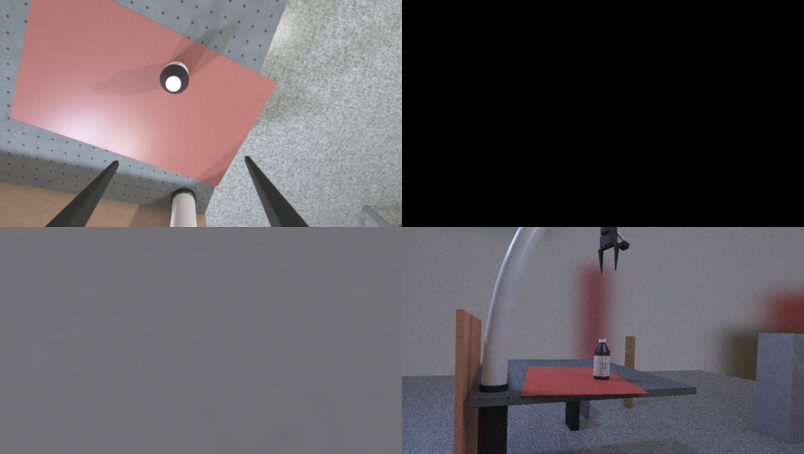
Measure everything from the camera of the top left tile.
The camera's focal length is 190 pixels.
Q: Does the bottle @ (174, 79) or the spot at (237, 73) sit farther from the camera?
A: The spot at (237, 73).
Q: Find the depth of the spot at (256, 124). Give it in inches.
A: Estimated at 53.9in.
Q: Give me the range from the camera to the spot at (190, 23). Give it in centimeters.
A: Maybe 51.6cm.
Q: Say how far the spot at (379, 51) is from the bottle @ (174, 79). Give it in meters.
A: I get 1.533m.
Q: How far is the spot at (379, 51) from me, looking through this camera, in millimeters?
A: The spot at (379, 51) sits about 1265mm away.
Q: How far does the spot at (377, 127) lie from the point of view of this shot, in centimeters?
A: It's about 145.9cm away.
